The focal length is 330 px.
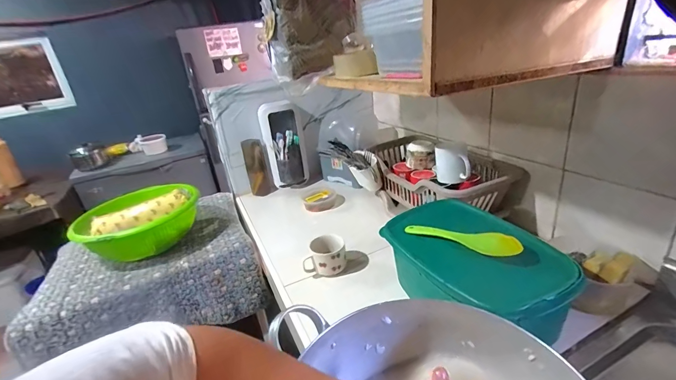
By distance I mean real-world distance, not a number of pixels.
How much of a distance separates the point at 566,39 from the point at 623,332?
0.502 metres

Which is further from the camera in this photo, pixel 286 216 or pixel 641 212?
pixel 286 216

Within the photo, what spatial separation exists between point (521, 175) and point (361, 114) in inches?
27.72

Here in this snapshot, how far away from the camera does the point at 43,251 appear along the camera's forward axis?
222.2 centimetres

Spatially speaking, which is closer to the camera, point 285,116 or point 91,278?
point 91,278

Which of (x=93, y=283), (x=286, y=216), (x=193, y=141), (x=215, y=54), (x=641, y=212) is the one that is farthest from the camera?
(x=193, y=141)

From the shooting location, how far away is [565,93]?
0.679m

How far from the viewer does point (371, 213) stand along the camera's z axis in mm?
1084

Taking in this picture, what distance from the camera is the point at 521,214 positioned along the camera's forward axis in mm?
850

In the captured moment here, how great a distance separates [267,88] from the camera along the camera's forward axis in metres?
1.208

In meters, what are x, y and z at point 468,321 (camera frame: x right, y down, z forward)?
(0.180, 0.182, 0.458)

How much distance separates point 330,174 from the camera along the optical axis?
1.322 meters

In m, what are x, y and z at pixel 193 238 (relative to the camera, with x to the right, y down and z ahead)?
(-0.451, 0.150, 1.037)

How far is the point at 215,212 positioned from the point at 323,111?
56.9 cm

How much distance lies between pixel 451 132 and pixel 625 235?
0.481 meters

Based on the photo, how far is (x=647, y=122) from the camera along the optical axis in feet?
2.100

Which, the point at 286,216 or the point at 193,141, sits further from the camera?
the point at 193,141

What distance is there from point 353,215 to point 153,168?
184.8cm

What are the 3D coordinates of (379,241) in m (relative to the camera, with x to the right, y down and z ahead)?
(0.138, 0.171, 1.110)

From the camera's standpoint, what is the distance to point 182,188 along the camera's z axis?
3.509 ft

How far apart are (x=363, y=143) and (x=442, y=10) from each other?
0.897 metres

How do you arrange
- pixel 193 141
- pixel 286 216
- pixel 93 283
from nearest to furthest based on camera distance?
pixel 93 283 < pixel 286 216 < pixel 193 141

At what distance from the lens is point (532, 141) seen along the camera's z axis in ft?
2.610
